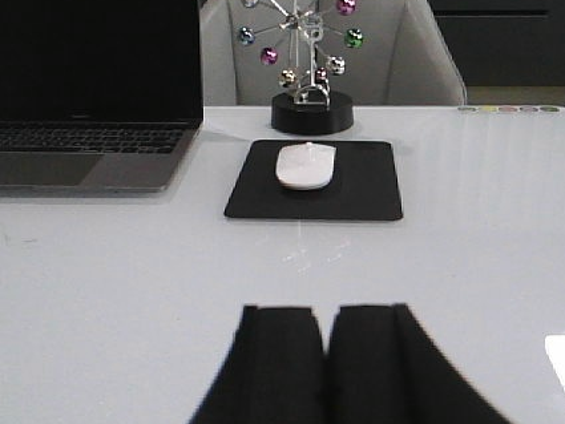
Seen from the camera, pixel (423,342) lies at a depth of 4.0 in.
Pixel (60,152) and pixel (537,327) sit about 20.7 in from each other.
Measured from the camera, pixel (168,178) is 26.1 in away.
Relative to the camera, pixel (192,241) sits at a depth of 22.1 in.
